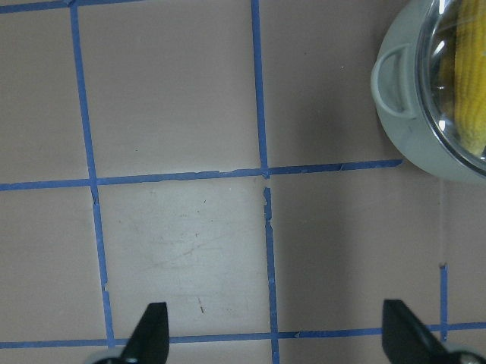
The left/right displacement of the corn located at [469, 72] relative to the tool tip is 225 millimetres to the right.
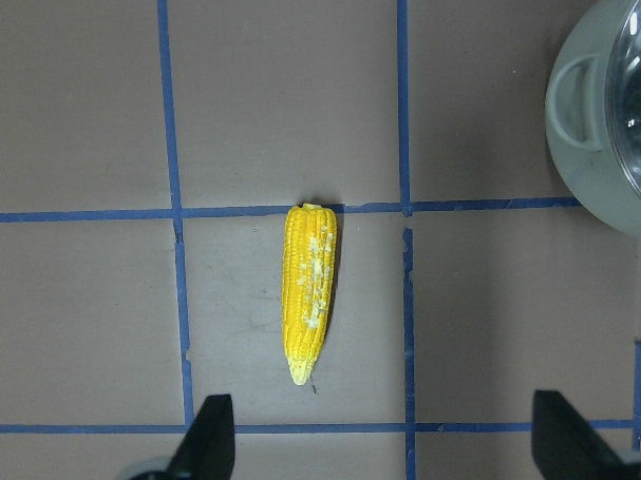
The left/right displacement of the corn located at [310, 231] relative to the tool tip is 43 millimetres to the left.
